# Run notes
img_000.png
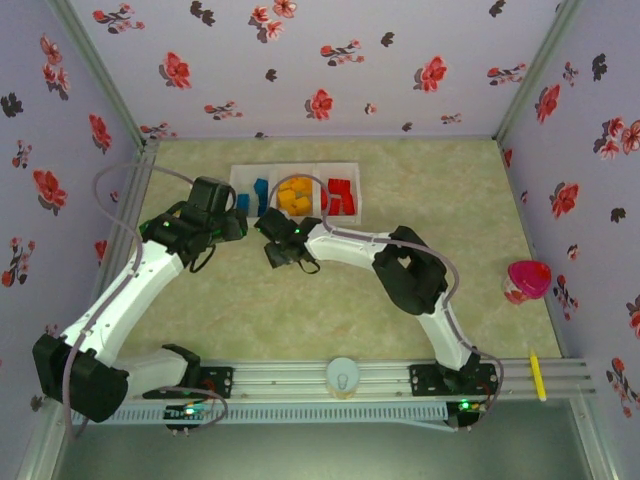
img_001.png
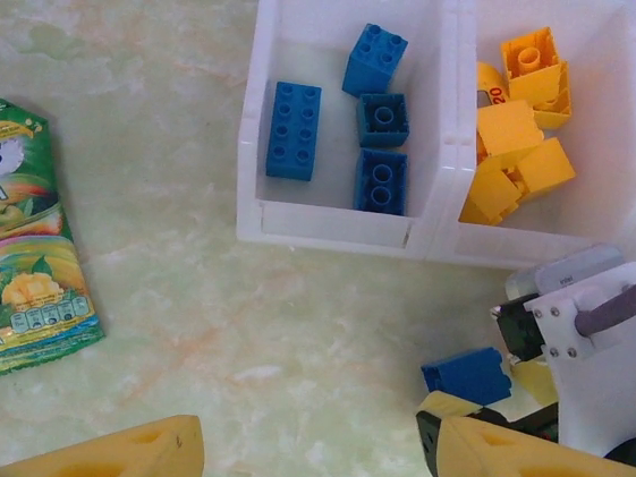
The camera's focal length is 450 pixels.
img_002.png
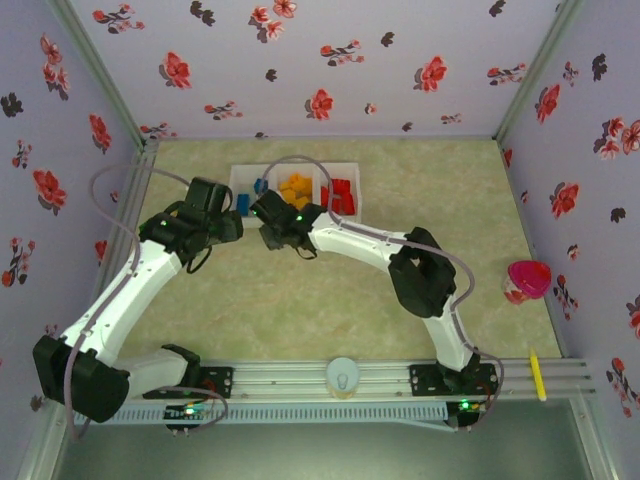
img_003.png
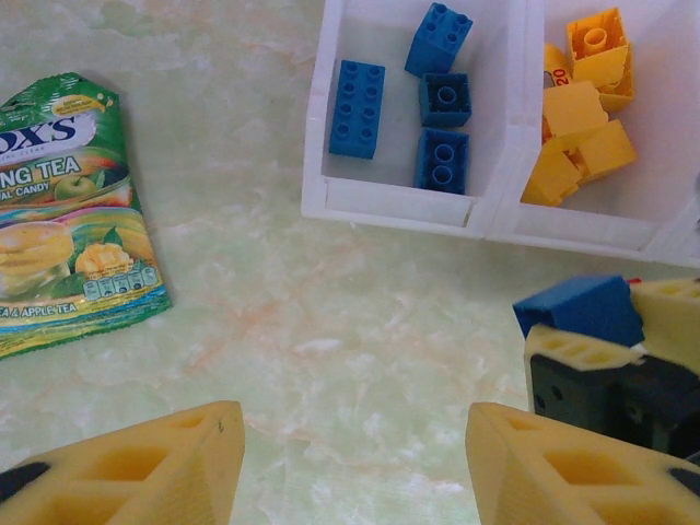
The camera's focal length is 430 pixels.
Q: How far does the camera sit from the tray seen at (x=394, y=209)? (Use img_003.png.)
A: 10.6 inches.
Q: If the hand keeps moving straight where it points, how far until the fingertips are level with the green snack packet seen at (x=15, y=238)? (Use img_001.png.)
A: 6.7 inches.
